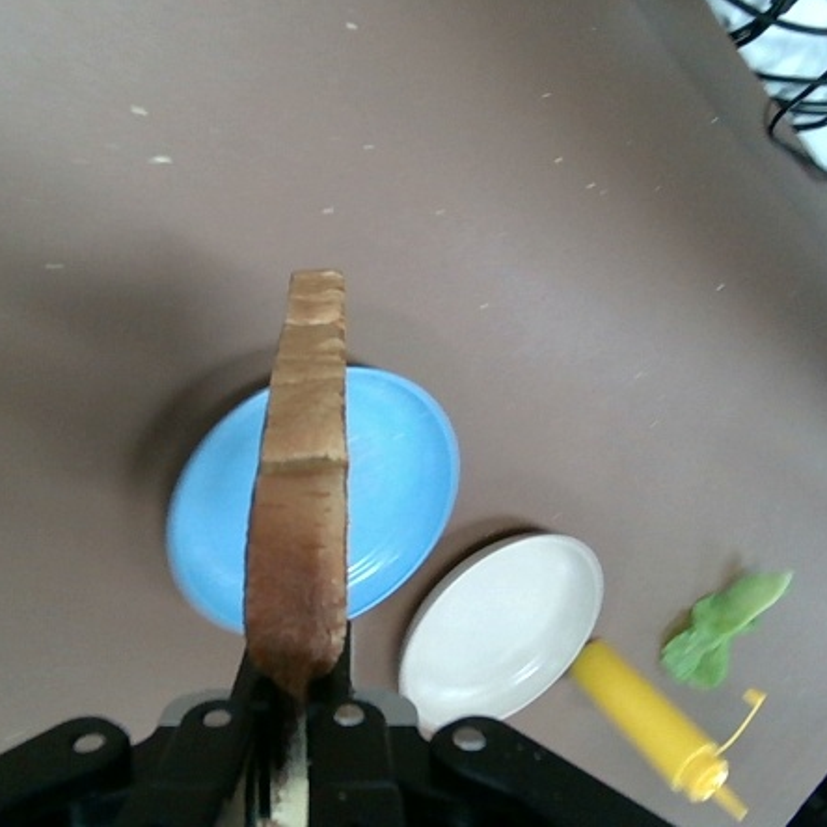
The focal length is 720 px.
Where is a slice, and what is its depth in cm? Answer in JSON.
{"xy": [304, 481], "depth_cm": 13.2}
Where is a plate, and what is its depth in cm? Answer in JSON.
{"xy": [395, 474], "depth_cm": 50.3}
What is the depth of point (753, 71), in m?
0.51
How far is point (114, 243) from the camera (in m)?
0.37
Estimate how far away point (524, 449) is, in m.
0.56
